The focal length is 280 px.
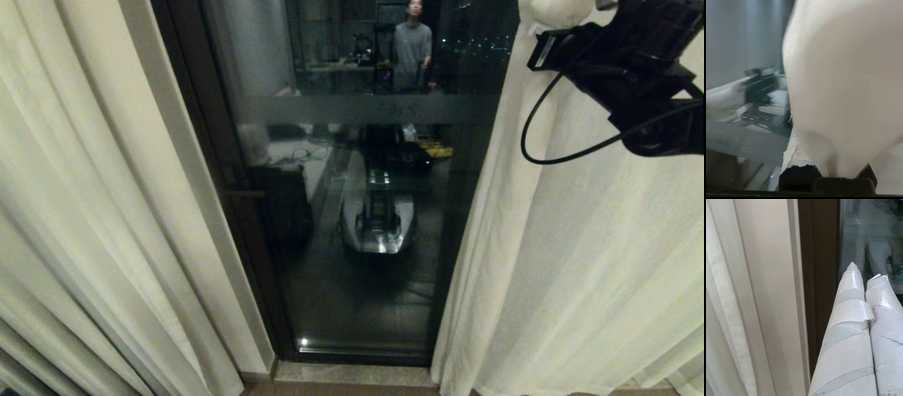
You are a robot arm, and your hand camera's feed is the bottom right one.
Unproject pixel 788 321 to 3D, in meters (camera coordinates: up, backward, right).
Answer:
(-0.075, -0.847, -0.044)

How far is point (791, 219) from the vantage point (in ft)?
2.128

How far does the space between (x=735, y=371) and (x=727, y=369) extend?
4.0cm

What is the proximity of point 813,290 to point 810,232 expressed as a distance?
194mm

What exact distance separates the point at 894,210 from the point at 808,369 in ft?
2.123

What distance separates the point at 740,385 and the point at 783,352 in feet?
0.585

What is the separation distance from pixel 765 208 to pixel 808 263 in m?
0.218

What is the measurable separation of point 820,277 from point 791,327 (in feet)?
0.591

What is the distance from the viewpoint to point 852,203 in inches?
27.03

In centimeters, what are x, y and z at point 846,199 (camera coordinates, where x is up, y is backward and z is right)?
(24.1, -68.1, 10.6)

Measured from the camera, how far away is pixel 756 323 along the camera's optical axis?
0.802 m

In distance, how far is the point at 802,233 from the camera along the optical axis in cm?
73.7

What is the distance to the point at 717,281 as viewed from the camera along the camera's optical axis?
0.615m

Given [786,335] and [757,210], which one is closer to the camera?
[757,210]

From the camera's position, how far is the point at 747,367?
794 mm

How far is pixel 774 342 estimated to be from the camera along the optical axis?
0.920 metres

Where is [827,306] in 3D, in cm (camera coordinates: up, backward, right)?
(-3.0, -89.2, 7.9)

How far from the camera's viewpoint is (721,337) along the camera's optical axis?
71.3 centimetres

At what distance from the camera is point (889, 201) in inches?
26.25
